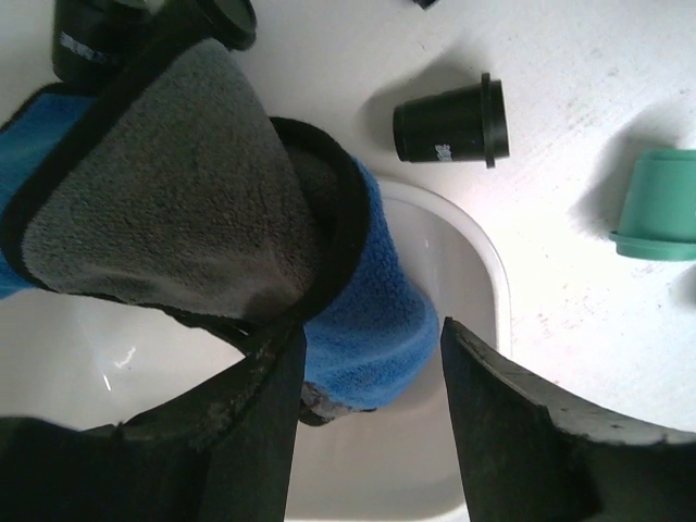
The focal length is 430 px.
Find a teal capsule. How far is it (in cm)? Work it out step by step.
Location: (663, 207)
Edge pixels: (653, 150), (653, 259)
Size in pixels = 259 − 150 = 109 px
Actual size ≈ 4.3 cm
Distance = focal length × actual size ÷ size in pixels = 430 × 4.3 ÷ 109 = 17.0 cm
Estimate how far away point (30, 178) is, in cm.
13.8
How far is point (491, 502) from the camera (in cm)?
9.1
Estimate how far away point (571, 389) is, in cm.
23.3
